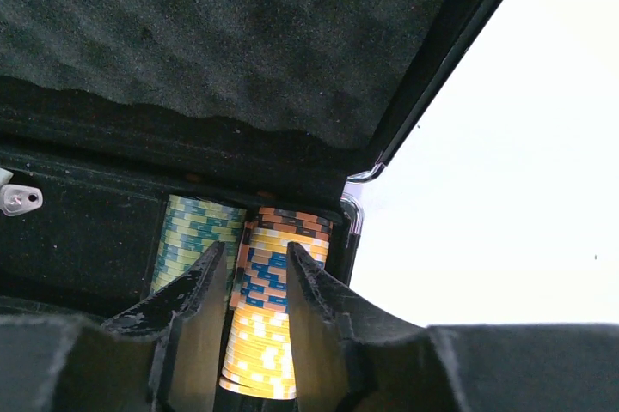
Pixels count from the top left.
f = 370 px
Is the gripper more to the left than the small silver key at pixel x=9, y=197 is? Reply YES or NO.
NO

